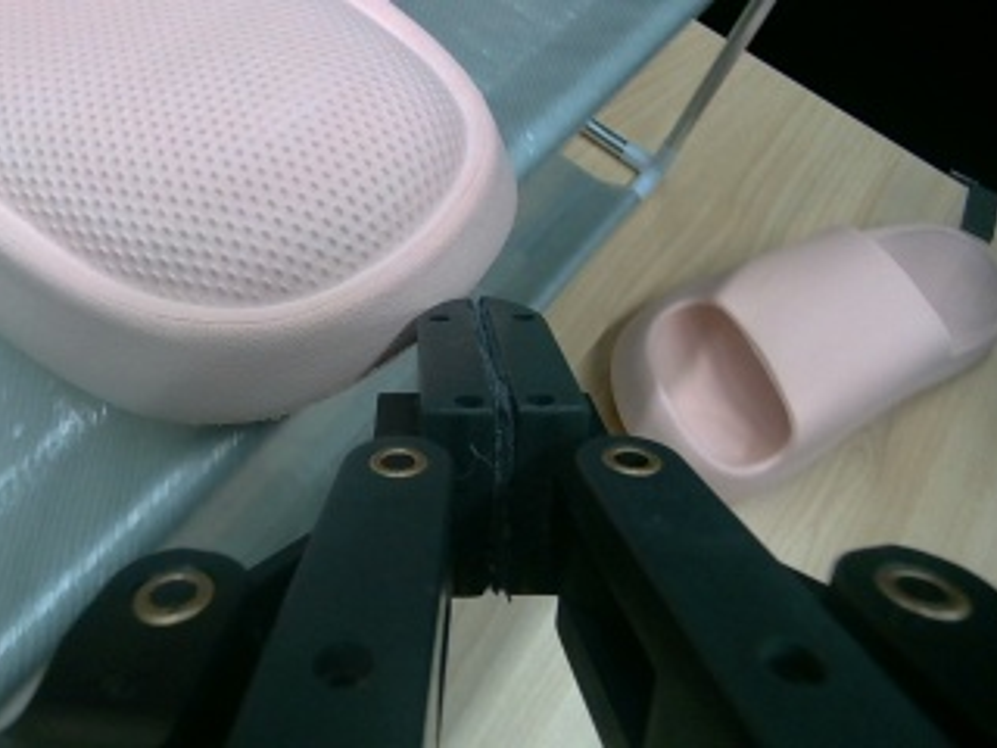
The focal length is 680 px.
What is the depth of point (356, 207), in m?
0.112
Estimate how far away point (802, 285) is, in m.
0.304
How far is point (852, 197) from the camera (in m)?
0.428
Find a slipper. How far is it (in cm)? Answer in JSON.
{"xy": [792, 347], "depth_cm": 29.4}
